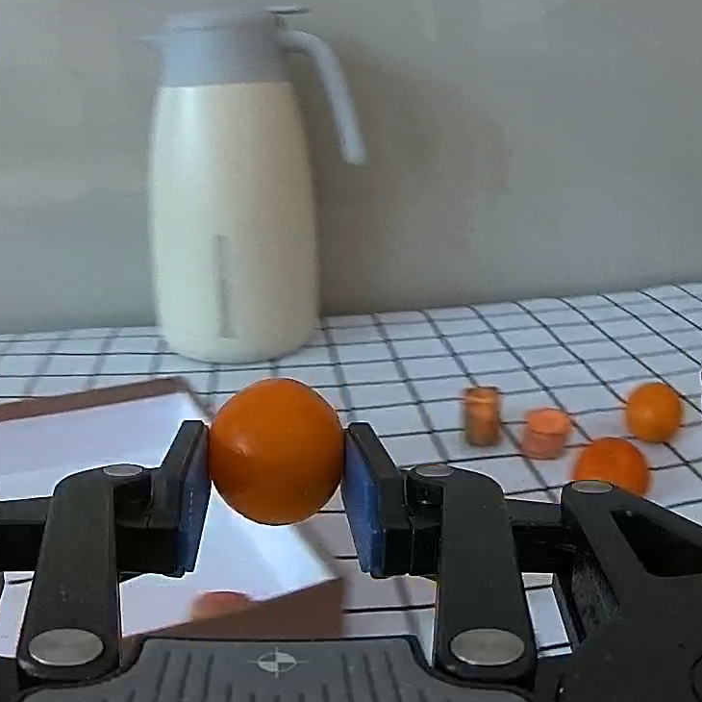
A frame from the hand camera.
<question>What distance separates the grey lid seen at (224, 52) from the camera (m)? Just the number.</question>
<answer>0.517</answer>
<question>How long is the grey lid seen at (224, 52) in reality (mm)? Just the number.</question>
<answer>94</answer>
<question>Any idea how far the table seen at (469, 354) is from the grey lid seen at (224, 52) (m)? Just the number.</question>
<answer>0.301</answer>
